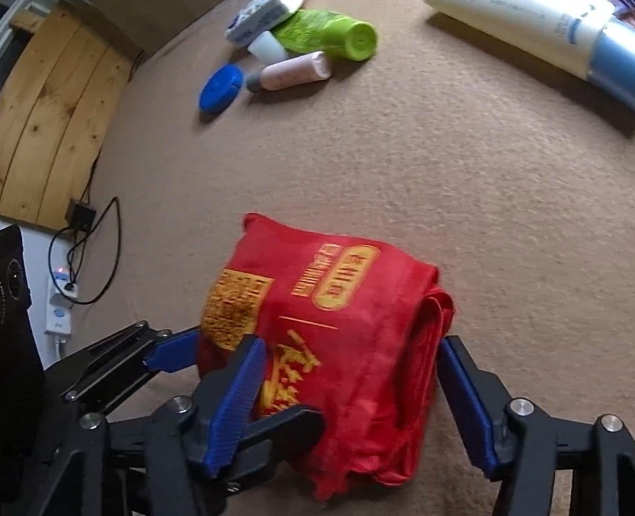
Q: Along the viewing direction, how far away is the spot at (379, 13)? Report lengths in centimetres. Format: JSON
A: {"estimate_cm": 18.7}
Q: The spot at (264, 238) is how far from the camera? Report lengths in centimetres. Format: JSON
A: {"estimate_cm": 15.1}
Q: What's the range from the camera to the spot at (95, 111)? Report lengths in centimetres. Format: JSON
A: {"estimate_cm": 50.5}
Q: Need depth of the spot at (573, 106) from the camera. Report lengths in centimetres. Format: JSON
A: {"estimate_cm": 10.7}
Q: Please report the distance between the lens and the spot at (133, 136). Report lengths in centimetres. Format: JSON
A: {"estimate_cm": 40.5}
Q: Work out how far the spot at (526, 329) is from the camera's viewpoint. Report lengths in centimetres. Format: JSON
A: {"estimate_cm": 10.9}
